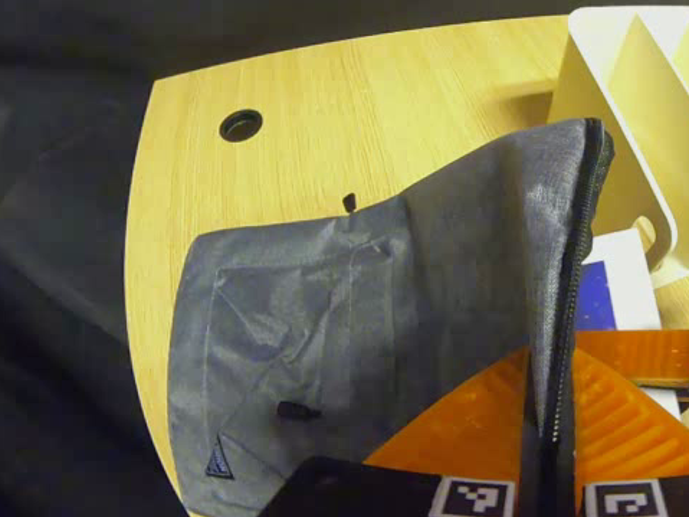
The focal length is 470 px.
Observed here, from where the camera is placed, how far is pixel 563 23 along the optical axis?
1.885ft

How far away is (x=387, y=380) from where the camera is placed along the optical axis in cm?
35.1

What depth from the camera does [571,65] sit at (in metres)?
0.33

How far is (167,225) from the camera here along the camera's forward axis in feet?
1.67

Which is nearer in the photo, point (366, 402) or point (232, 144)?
point (366, 402)

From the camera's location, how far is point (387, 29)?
0.59 m

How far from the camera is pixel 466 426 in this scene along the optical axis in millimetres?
105

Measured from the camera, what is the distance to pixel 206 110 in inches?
23.24

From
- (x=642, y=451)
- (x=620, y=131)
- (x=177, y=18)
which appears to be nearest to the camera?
(x=642, y=451)

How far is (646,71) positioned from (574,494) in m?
0.43

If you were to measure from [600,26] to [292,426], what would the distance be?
48.3 cm

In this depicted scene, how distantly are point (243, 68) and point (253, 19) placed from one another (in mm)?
92

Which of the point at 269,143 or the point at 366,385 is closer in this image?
the point at 366,385

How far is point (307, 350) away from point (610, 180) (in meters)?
0.30

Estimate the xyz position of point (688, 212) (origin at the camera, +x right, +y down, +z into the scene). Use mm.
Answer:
(310, -39, 332)

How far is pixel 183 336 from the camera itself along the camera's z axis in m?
0.40

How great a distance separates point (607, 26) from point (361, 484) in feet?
1.47

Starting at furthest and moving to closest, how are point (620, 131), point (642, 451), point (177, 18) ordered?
point (177, 18) → point (620, 131) → point (642, 451)

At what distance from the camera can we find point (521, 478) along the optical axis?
3.19 inches

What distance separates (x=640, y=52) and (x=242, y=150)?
461 millimetres

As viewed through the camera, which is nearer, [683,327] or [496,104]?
[683,327]

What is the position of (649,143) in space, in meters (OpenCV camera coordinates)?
(0.288, -0.122, 0.354)

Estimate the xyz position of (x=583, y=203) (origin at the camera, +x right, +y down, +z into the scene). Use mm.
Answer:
(71, -18, 123)
